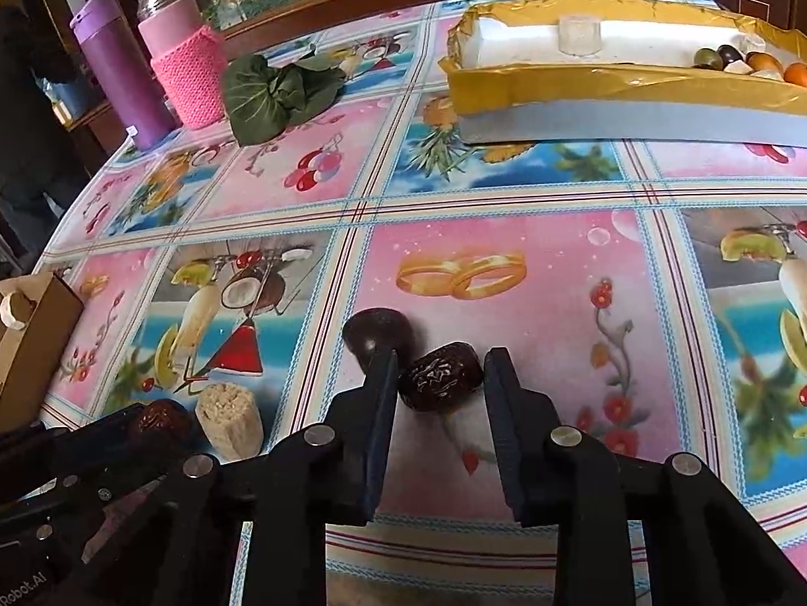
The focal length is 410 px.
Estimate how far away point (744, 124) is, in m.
0.17
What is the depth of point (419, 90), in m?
0.30
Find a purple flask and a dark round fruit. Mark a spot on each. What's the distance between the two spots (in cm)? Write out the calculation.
Purple flask: at (136, 113), depth ≈ 38.2 cm
Dark round fruit: at (378, 328), depth ≈ 13.6 cm
Difference across the image ≈ 40.6 cm
Depth difference = 38.2 − 13.6 = 24.6 cm
Distance = √(difference across the image² + depth difference²) = √(40.6² + 24.6²) = 47.5 cm
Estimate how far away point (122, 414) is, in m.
0.12
